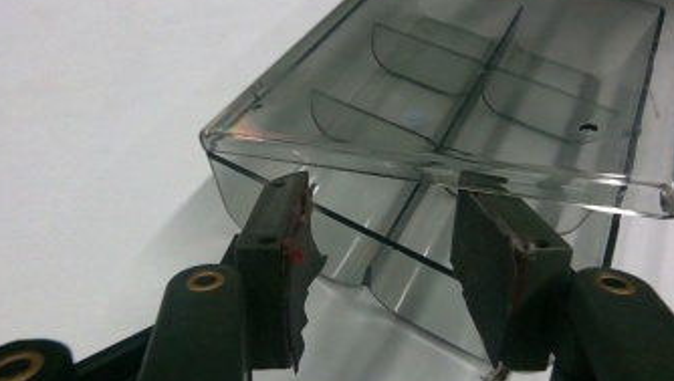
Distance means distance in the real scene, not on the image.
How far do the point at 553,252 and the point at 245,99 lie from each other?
11.4 cm

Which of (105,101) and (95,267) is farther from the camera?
(105,101)

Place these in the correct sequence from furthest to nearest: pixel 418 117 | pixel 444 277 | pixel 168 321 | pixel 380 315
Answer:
1. pixel 418 117
2. pixel 380 315
3. pixel 444 277
4. pixel 168 321

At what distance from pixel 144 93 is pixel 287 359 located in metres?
0.186

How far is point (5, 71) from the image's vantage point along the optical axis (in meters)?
0.228

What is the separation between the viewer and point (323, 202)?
0.597 feet

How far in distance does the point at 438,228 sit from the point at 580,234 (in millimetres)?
54

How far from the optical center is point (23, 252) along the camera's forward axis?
0.167 meters

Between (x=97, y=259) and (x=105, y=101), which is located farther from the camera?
(x=105, y=101)

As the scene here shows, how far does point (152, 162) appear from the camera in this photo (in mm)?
195

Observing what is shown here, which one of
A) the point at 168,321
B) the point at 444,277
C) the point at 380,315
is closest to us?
the point at 168,321

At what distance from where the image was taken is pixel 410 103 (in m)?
0.219

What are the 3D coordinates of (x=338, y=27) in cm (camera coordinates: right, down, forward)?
(0.0, -6.8, 18.3)

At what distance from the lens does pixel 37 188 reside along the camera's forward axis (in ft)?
0.605

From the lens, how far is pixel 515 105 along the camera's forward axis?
0.720ft

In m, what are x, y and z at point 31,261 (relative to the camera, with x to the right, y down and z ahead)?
(-0.115, 0.027, 0.165)

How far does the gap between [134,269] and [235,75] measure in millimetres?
114

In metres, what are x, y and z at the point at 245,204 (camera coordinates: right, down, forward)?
(-0.031, 0.005, 0.151)

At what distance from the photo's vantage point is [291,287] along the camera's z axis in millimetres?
78

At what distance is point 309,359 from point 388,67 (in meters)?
0.153

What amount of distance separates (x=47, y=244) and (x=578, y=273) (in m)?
0.180

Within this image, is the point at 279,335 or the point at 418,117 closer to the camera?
the point at 279,335

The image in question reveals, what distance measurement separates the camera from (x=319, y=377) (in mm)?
142
